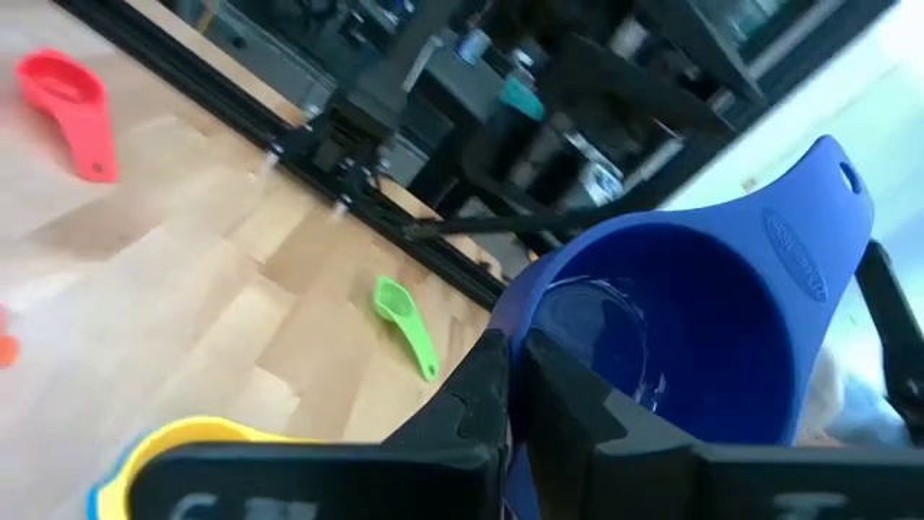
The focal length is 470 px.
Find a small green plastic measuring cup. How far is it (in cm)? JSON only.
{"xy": [393, 301], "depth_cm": 55.3}
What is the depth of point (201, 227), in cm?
45.9
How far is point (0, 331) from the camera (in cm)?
28.8
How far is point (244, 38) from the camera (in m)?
2.522
